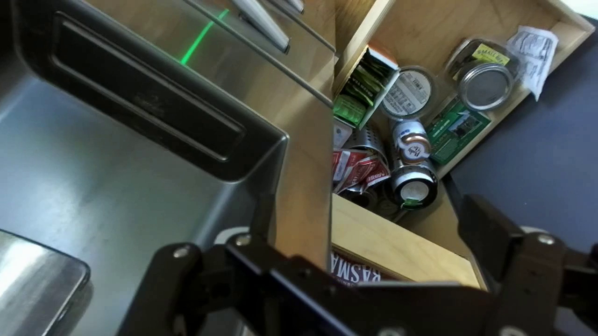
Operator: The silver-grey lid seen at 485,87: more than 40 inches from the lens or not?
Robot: no
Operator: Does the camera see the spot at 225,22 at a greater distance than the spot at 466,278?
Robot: no
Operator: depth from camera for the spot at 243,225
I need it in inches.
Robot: 11
